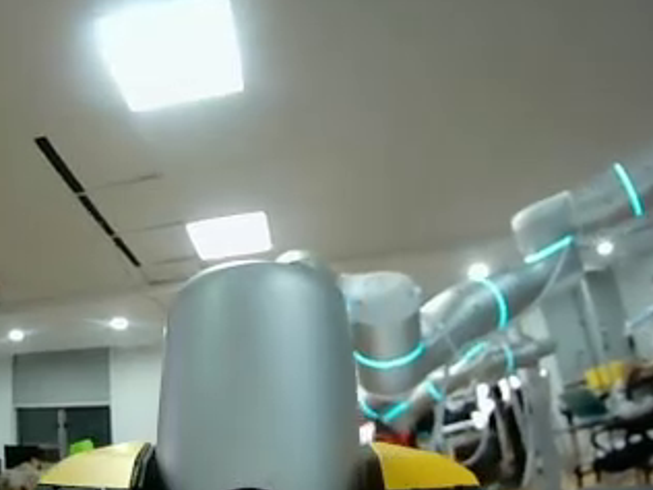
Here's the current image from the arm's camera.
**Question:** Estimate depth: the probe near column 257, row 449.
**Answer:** Maybe 0.08 m.

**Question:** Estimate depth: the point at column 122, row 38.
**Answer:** Maybe 1.57 m.

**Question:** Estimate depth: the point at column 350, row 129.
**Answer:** Maybe 2.59 m.

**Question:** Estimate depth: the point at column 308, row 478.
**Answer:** Maybe 0.08 m.

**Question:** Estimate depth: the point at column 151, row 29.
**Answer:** Maybe 1.59 m.

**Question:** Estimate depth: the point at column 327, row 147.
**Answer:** Maybe 2.72 m.

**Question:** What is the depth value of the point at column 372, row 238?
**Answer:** It's 3.91 m away.

